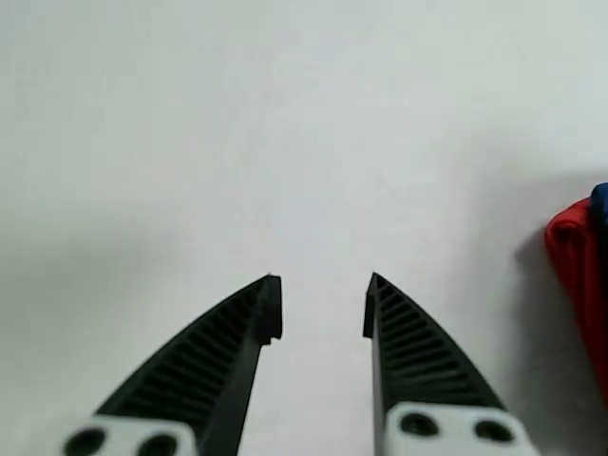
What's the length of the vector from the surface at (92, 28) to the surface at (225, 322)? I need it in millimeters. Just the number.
230
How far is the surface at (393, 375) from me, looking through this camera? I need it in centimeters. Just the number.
9.0
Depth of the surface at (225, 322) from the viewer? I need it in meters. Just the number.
0.109
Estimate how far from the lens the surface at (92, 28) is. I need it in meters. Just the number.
0.256
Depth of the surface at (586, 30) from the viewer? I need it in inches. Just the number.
11.6
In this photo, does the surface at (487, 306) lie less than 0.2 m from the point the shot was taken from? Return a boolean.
false
